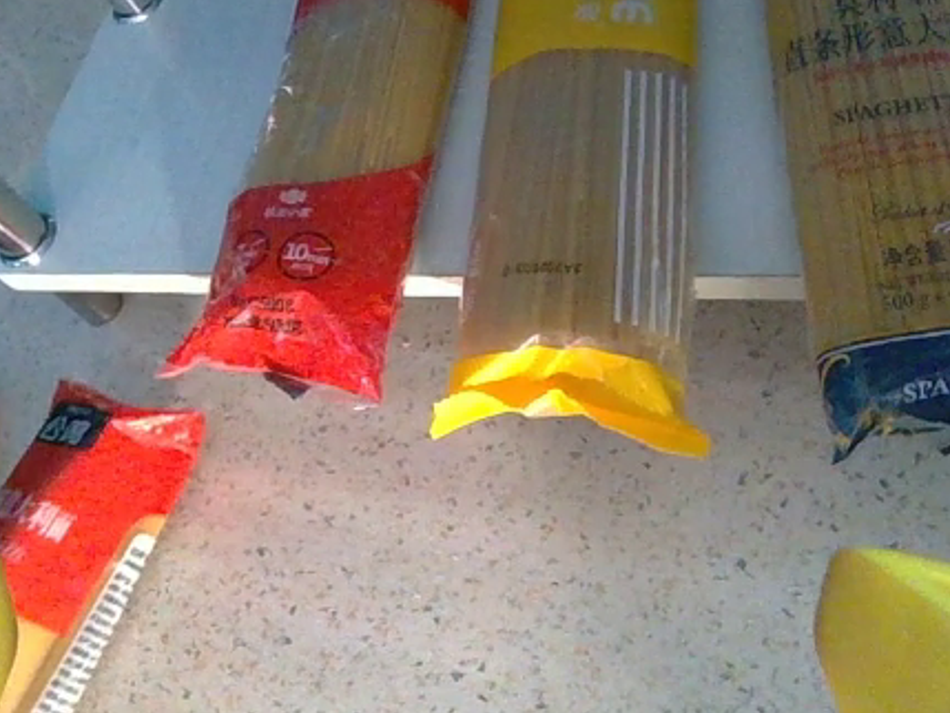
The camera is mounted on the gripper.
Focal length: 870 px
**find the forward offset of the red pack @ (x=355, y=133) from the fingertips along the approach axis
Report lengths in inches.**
10.3 in ahead.

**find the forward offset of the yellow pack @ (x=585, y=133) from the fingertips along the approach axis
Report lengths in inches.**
9.1 in ahead.

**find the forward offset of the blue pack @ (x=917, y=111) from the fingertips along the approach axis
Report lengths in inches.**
8.1 in ahead.

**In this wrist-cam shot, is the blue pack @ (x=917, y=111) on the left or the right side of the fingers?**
Right!

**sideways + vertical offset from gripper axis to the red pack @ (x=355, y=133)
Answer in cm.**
The gripper should go 2.0 cm to the left and 2.9 cm down.

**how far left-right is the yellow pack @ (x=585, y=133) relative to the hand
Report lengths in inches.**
2.5 in to the right, approximately.

